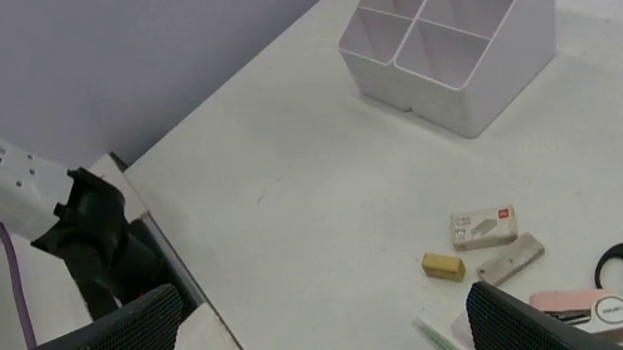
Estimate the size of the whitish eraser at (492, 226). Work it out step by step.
Actual size ≈ 5.3 cm
Edge pixels: (453, 233), (516, 223)
Apparent size = √((516 − 453)² + (233 − 223)²) = 64 px
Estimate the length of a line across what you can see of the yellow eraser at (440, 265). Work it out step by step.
Actual size ≈ 3.6 cm
Edge pixels: (421, 262), (465, 271)
Apparent size = √((465 − 421)² + (271 − 262)²) = 45 px
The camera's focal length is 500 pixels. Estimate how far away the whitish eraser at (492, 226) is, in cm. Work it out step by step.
Depth = focal length × actual size / apparent size = 500 × 5.3 / 64 = 41.4 cm
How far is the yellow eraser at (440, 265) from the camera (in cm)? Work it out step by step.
Depth = focal length × actual size / apparent size = 500 × 3.6 / 45 = 40.0 cm
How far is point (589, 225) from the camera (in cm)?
40.1
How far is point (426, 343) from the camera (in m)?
0.403
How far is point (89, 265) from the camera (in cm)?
48.1
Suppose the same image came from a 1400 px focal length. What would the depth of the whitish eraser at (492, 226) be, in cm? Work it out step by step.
Depth = focal length × actual size / apparent size = 1400 × 5.3 / 64 = 115.9 cm
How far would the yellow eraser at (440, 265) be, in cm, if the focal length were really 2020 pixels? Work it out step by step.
Depth = focal length × actual size / apparent size = 2020 × 3.6 / 45 = 161.6 cm
